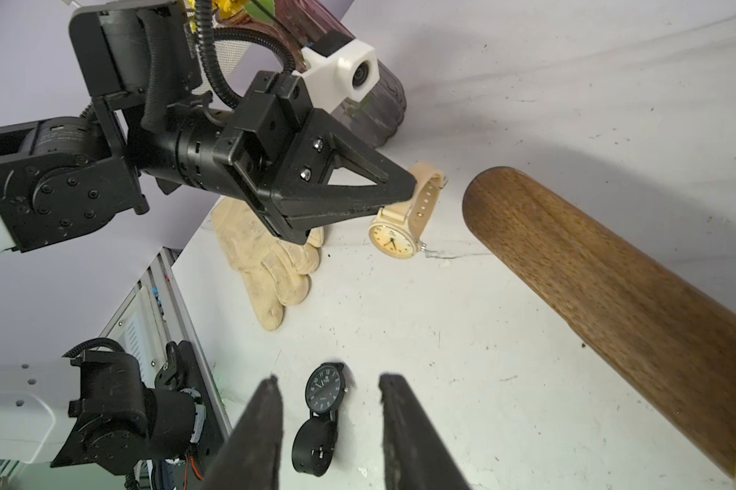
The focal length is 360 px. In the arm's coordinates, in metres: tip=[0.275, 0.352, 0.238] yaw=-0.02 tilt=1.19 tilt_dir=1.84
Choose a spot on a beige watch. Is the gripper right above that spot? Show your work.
Beige watch: at (395, 233)
Where the gripper would land: (519, 444)
Error right in the image ≈ -0.012 m
Error up in the image ≈ 0.090 m
Image right, in the arm's axes = (cos(yaw), sin(yaw)) = (cos(-0.02), sin(-0.02)) = (1.000, -0.020)
Image up, in the arm's axes = (-sin(yaw), cos(yaw)) = (0.020, 1.000)
Move = error right × image right + error up × image up = -0.012 × (1.000, -0.020) + 0.090 × (0.020, 1.000) = (-0.010, 0.090) m
New position = tip + move = (0.275, 0.352) + (-0.010, 0.090) = (0.265, 0.442) m
Distance to move = √((-0.010)² + 0.090²) = 0.091 m
Lined up (within 0.02 m)? 0.091 ≥ 0.02, so no
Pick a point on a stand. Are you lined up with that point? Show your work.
Stand: at (626, 300)
Where the gripper would land: (519, 444)
Error right in the image ≈ 0.081 m
Error up in the image ≈ 0.049 m
Image right, in the arm's axes = (cos(yaw), sin(yaw)) = (cos(-0.02), sin(-0.02)) = (1.000, -0.020)
Image up, in the arm's axes = (-sin(yaw), cos(yaw)) = (0.020, 1.000)
Move = error right × image right + error up × image up = 0.081 × (1.000, -0.020) + 0.049 × (0.020, 1.000) = (0.082, 0.047) m
New position = tip + move = (0.275, 0.352) + (0.082, 0.047) = (0.357, 0.399) m
Distance to move = √(0.082² + 0.047²) = 0.095 m
Lined up (within 0.02 m)? 0.095 ≥ 0.02, so no
